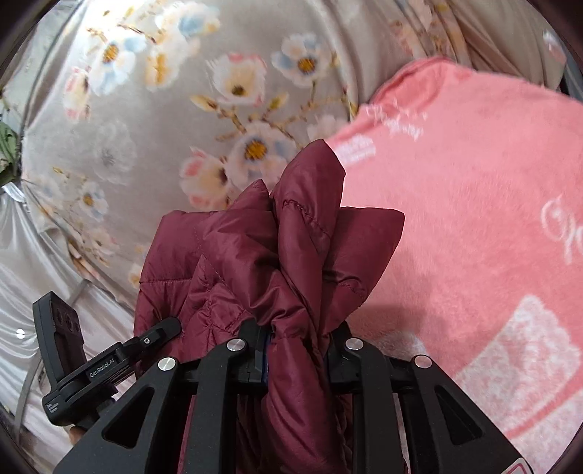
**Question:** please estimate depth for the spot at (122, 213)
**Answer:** 65.0 cm.

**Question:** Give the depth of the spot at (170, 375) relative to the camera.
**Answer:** 5.8 cm.

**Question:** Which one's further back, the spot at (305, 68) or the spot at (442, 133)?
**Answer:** The spot at (305, 68).

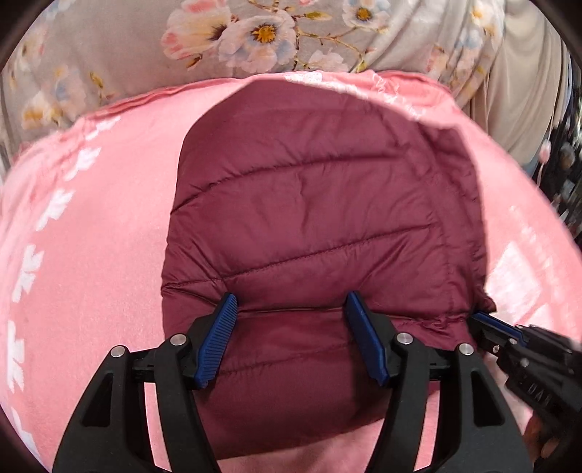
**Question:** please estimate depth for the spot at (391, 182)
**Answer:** 13.4 cm.

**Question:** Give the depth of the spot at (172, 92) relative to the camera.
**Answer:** 46.3 cm.

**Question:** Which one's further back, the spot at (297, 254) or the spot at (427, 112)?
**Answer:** The spot at (427, 112).

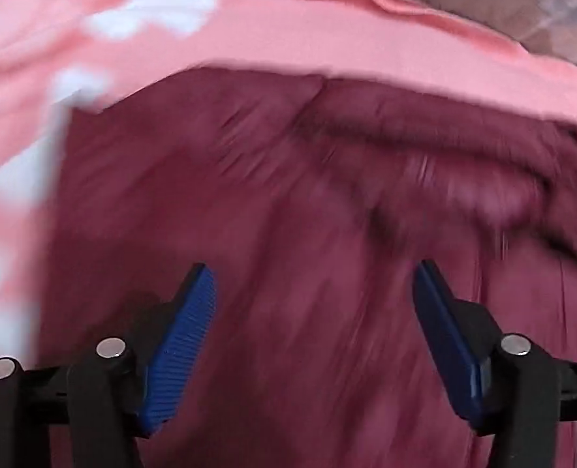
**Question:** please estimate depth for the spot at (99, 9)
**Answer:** 26.1 cm.

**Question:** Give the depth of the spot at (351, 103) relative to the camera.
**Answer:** 24.5 cm.

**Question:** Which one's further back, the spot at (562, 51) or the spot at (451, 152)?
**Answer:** The spot at (562, 51).

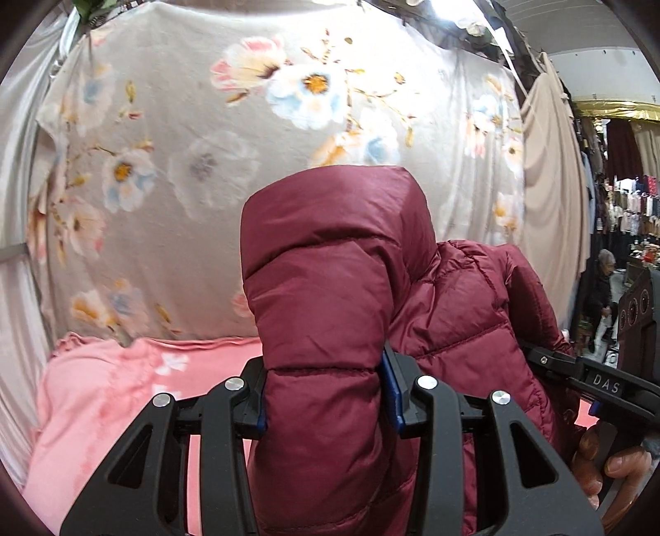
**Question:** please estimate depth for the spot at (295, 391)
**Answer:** 8.1 cm.

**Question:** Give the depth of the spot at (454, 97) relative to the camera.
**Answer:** 71.4 cm.

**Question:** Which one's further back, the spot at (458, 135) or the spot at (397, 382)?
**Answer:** The spot at (458, 135).

